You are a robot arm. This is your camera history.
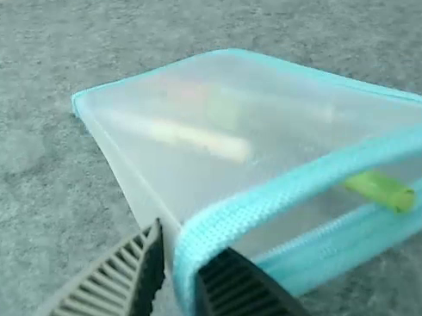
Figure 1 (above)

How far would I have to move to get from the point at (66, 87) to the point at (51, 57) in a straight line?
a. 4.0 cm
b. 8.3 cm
a. 4.0 cm
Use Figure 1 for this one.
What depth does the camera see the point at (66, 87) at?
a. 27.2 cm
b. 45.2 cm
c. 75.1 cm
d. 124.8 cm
a. 27.2 cm
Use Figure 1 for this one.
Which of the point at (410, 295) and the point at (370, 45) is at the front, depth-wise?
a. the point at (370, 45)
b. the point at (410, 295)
b. the point at (410, 295)
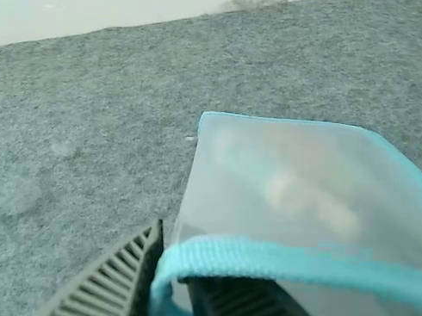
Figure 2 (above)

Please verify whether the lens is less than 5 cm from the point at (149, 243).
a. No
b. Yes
a. No
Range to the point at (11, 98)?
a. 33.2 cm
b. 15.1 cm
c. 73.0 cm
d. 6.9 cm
a. 33.2 cm
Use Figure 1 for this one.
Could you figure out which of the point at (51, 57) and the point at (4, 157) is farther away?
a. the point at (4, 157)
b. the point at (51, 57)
b. the point at (51, 57)
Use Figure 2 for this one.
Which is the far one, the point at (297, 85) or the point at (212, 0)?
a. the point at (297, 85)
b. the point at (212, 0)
b. the point at (212, 0)
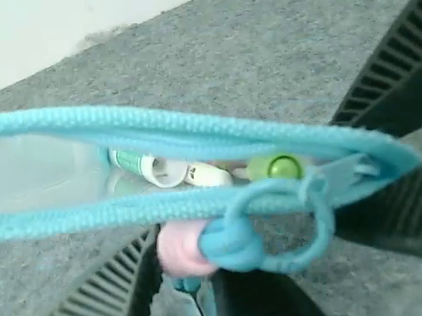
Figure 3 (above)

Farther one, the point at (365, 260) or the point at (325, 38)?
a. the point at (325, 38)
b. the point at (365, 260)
a. the point at (325, 38)
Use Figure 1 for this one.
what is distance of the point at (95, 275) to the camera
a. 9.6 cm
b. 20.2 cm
a. 9.6 cm
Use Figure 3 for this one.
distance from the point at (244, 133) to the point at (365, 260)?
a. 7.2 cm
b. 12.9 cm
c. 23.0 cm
b. 12.9 cm
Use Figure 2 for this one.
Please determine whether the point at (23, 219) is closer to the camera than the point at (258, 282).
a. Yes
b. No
b. No
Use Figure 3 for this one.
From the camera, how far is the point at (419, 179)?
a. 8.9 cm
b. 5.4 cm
a. 8.9 cm
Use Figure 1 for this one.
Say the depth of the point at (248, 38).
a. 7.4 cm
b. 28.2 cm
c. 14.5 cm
b. 28.2 cm
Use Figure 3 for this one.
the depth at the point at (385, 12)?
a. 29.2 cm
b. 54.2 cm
a. 29.2 cm
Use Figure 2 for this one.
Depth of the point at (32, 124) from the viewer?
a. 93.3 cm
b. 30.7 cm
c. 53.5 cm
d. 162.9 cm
b. 30.7 cm
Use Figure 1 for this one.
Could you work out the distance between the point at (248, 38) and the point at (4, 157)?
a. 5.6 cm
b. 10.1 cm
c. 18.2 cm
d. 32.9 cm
c. 18.2 cm
